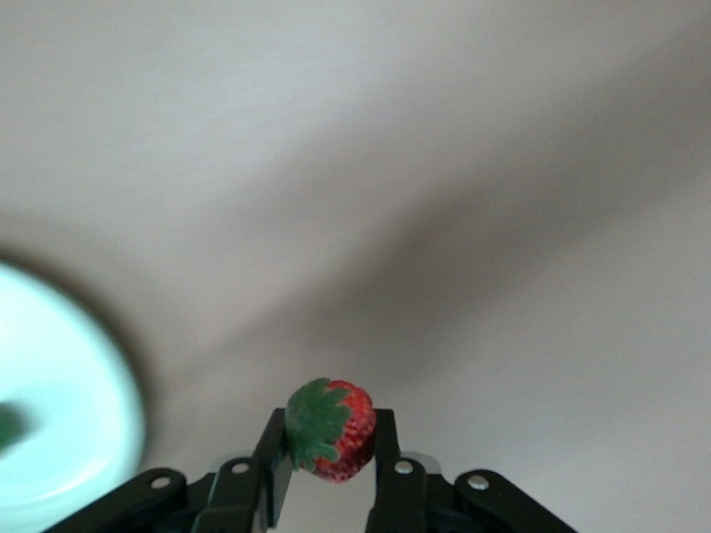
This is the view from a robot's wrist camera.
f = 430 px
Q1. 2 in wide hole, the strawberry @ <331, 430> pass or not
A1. yep

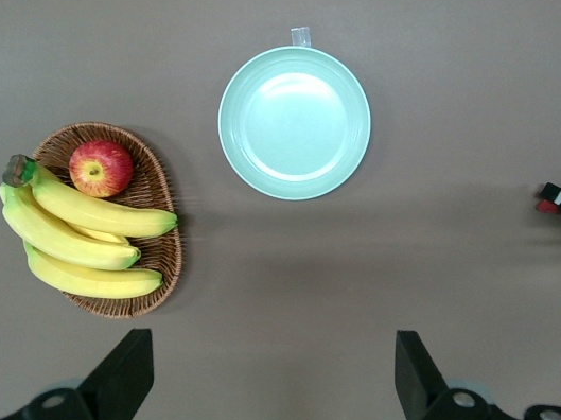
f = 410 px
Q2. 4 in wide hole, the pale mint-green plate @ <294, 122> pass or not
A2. nope

